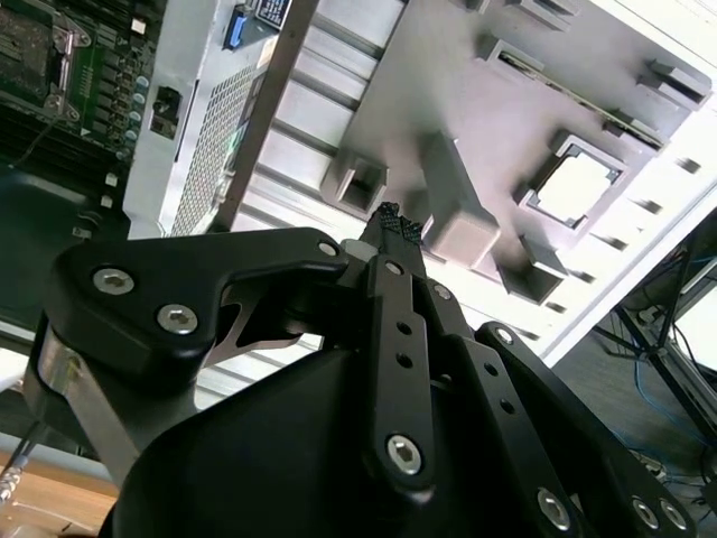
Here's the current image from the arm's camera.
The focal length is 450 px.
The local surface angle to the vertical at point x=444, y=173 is 3°.
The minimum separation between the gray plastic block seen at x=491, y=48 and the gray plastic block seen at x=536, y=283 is 5.0 inches.
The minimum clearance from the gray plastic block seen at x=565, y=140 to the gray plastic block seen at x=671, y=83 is 1.8 inches.
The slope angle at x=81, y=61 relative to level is 3°.
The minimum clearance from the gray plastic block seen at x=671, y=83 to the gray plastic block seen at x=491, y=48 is 2.8 inches.
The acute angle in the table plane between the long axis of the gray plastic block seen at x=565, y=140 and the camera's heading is 82°.
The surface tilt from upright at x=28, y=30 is 86°.
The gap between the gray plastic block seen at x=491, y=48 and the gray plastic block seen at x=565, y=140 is 2.1 inches.
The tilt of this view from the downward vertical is 35°.
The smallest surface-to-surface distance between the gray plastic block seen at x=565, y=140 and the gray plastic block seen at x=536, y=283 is 2.8 inches.
